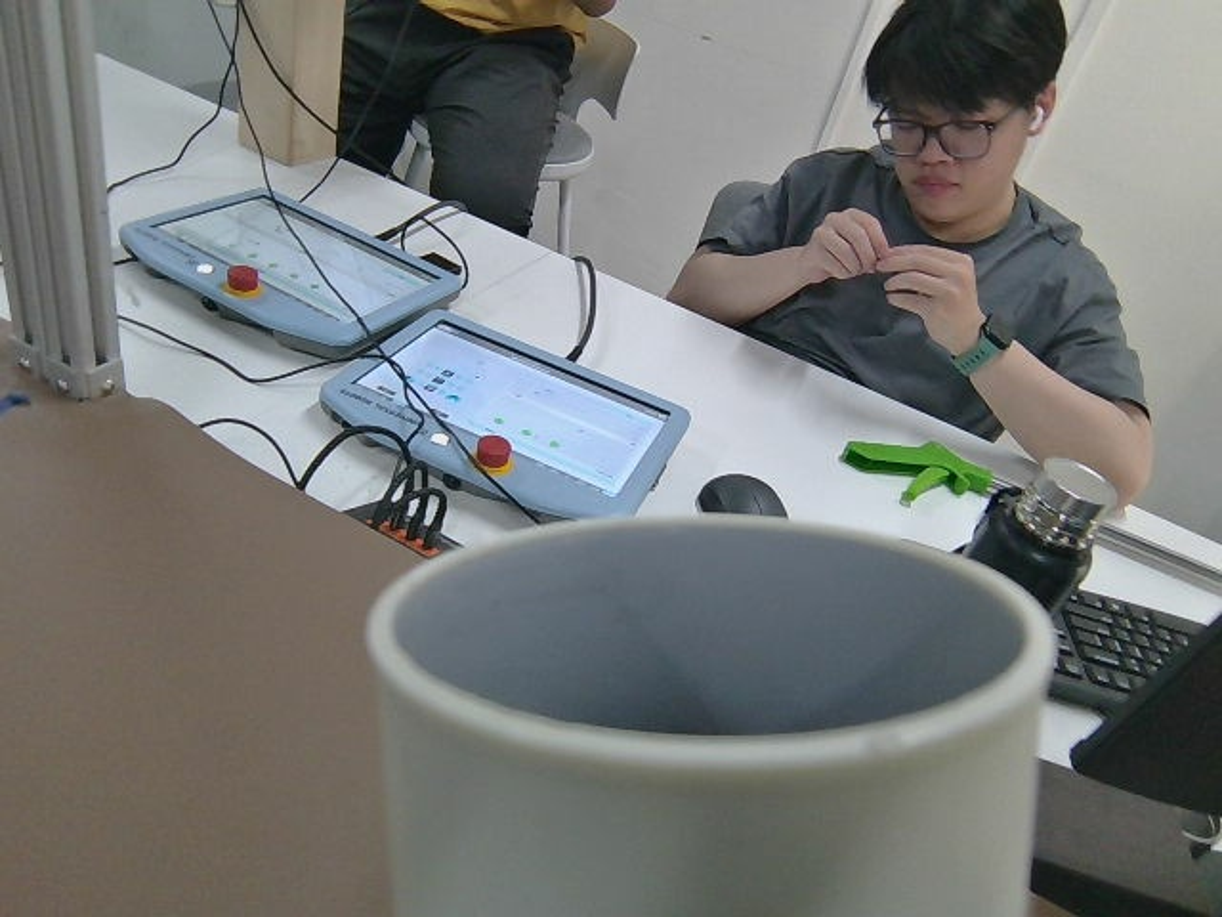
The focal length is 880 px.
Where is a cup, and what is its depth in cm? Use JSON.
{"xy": [707, 715], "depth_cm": 16.2}
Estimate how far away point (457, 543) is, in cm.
66.1
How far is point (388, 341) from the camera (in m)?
0.855
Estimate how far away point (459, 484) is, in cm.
73.4
